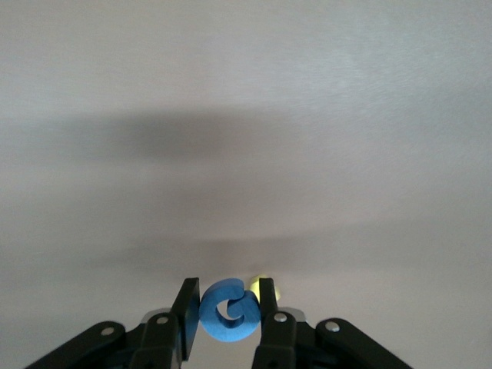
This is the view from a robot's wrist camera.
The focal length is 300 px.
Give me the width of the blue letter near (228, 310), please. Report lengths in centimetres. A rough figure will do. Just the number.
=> 3
